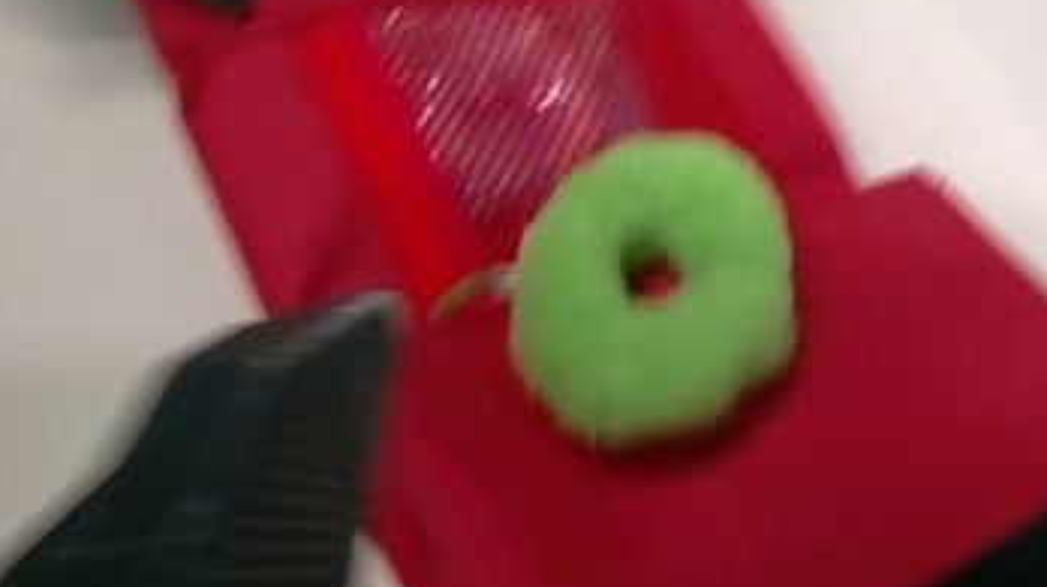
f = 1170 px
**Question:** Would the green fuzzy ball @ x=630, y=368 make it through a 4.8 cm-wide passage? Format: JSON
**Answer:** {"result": false}

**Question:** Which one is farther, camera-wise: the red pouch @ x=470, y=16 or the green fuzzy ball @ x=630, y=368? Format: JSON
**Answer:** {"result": "red pouch"}

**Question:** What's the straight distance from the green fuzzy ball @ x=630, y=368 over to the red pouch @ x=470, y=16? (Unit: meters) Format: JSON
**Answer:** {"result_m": 0.144}

